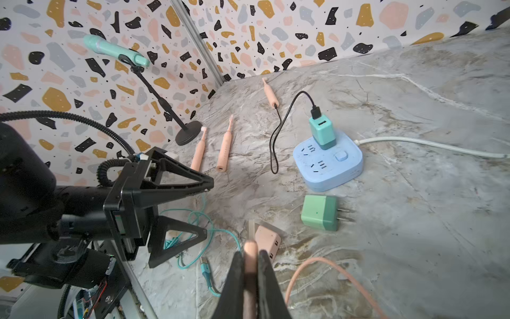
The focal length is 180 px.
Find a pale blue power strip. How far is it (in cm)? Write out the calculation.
Position in the image: (328, 167)
Edge pixels: (300, 172), (357, 146)
Apparent span = √((357 - 300)² + (172 - 146)²) = 63 px
Physical span ≈ 9.6 cm
Distance from the camera = focal length × physical span / apparent span = 180 × 9.6 / 63 = 27.4 cm
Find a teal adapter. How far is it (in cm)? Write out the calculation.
Position in the image: (321, 125)
Edge pixels: (315, 105), (328, 148)
Apparent span = √((328 - 315)² + (148 - 105)²) = 45 px
Physical span ≈ 7.0 cm
Distance from the camera = focal length × physical span / apparent span = 180 × 7.0 / 45 = 28.0 cm
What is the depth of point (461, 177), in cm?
22.5
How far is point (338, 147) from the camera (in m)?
0.299
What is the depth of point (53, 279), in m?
0.323
